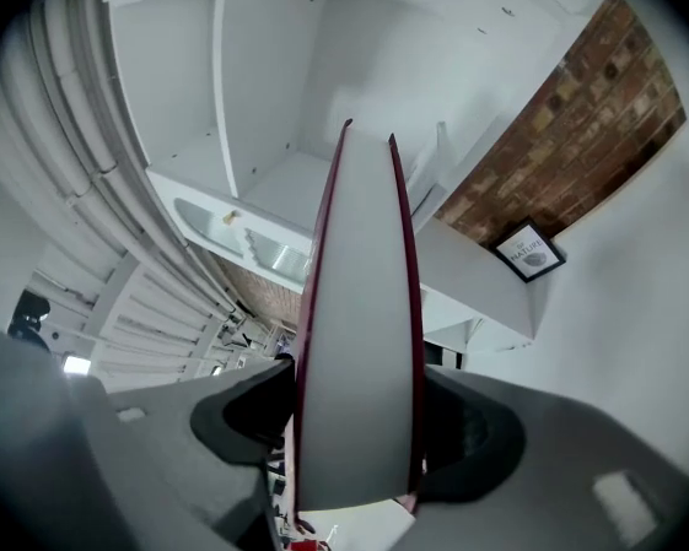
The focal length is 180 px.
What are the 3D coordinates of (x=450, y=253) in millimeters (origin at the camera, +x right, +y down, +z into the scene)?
(256, -54, 411)

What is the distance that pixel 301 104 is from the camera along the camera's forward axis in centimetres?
32.7

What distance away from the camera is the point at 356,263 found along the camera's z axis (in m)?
0.10

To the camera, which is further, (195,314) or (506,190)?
(195,314)

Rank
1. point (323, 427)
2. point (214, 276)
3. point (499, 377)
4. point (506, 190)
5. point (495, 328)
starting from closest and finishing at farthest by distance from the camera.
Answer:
point (323, 427)
point (506, 190)
point (499, 377)
point (495, 328)
point (214, 276)

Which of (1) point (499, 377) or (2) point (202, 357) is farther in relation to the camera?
(2) point (202, 357)

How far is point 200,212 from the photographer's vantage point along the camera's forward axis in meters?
0.40

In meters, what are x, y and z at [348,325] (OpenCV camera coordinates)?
(0.002, 0.023, 0.082)

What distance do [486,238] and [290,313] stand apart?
2278 millimetres

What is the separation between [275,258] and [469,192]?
56.3 centimetres

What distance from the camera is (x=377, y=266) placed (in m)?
0.10

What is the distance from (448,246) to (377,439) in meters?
0.46

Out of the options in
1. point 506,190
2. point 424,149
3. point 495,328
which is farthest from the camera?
point 495,328

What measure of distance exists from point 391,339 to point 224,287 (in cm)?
258.6

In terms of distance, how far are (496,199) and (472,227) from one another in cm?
12.5

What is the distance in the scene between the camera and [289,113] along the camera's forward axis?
1.024 ft

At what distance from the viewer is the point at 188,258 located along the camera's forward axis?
136.3 cm

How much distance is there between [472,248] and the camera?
0.45 m

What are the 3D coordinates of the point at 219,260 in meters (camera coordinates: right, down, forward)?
(-1.286, -0.150, 1.707)

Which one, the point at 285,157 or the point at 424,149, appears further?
the point at 285,157

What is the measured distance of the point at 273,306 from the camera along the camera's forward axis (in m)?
2.39

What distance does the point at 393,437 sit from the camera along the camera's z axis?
0.06 meters

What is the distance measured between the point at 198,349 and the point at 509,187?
148.48 inches
